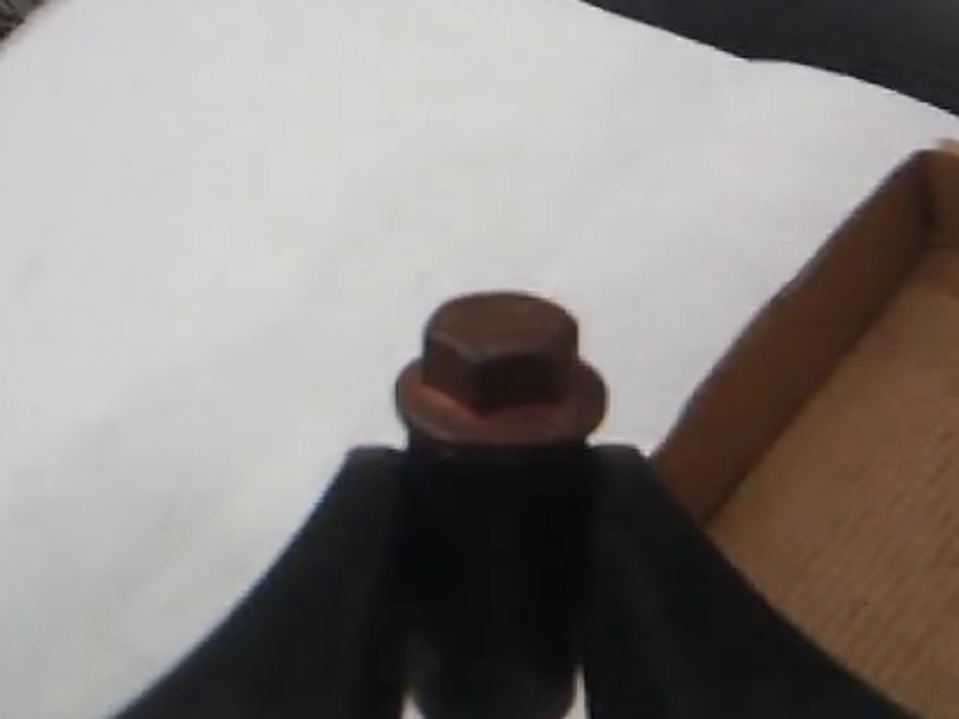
width of the copper hex-head bolt seen at [499, 380]	18mm.
depth to the copper hex-head bolt seen at [499, 380]	104mm.
